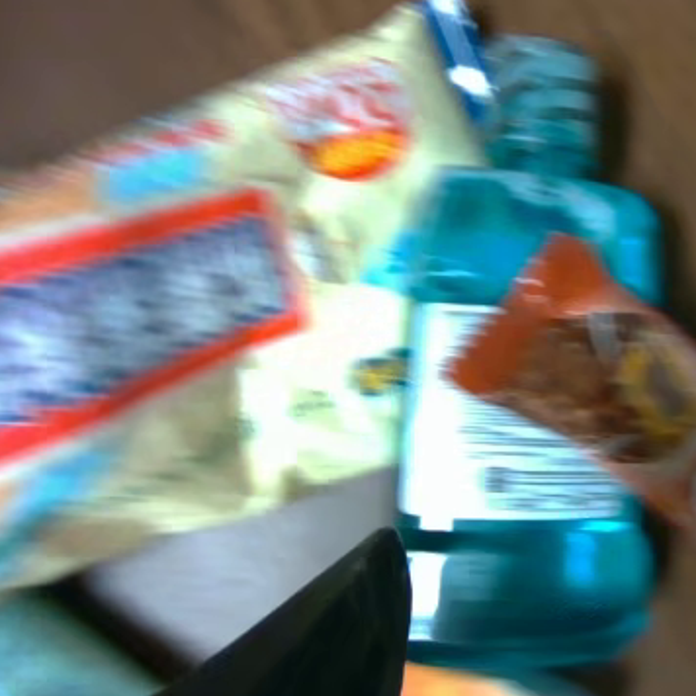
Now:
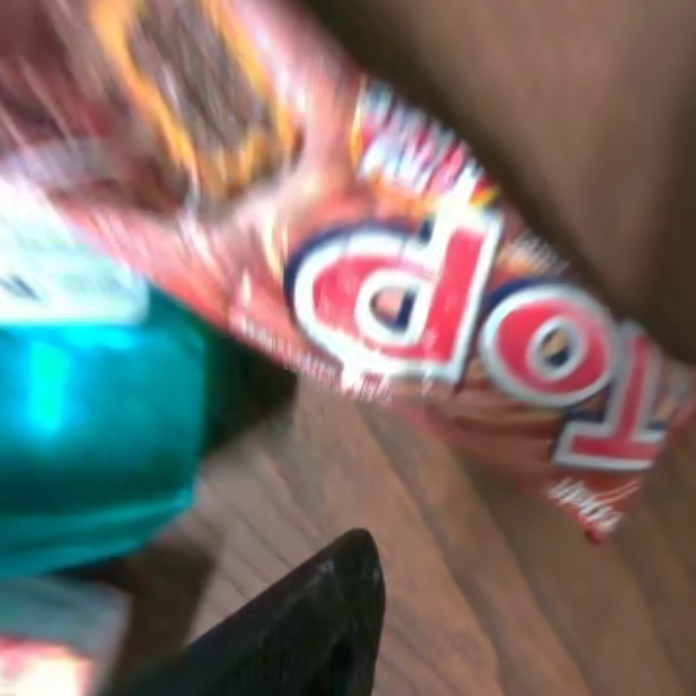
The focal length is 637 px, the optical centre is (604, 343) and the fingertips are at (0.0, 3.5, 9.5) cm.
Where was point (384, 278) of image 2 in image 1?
out of view
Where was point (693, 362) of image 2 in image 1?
out of view
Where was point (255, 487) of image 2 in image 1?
[658, 629]
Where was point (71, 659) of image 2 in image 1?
out of view
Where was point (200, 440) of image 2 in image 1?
[646, 589]
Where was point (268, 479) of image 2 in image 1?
[666, 623]
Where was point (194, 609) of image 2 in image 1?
out of view
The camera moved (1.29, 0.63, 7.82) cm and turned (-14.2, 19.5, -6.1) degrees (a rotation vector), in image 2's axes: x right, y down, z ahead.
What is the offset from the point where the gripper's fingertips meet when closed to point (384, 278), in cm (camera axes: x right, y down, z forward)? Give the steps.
Match in image 1: out of view, so can't triangulate
Estimated depth: about 12.1 cm
Right of the camera = (x - centre x) * depth / focal length = (384 - 604) * 12.1 / 637 = -4.2 cm
Down from the camera = (y - centre y) * depth / focal length = (278 - 343) * 12.1 / 637 = -1.2 cm
From the fingertips = (right, down, depth) - fingertips = (-4.2, -1.2, 12.1) - (0.0, 3.5, 9.5) = (-4.2, -4.7, 2.6) cm
Would the fingertips close on that exact spot? no
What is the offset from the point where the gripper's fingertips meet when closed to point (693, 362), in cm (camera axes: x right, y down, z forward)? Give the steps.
Match in image 1: out of view, so can't triangulate
Estimated depth: about 16.9 cm
Right of the camera = (x - centre x) * depth / focal length = (693 - 604) * 16.9 / 637 = 2.4 cm
Down from the camera = (y - centre y) * depth / focal length = (362 - 343) * 16.9 / 637 = 0.5 cm
From the fingertips = (right, down, depth) - fingertips = (2.4, 0.5, 16.9) - (0.0, 3.5, 9.5) = (2.4, -3.0, 7.4) cm
Would the fingertips close on that exact spot? no
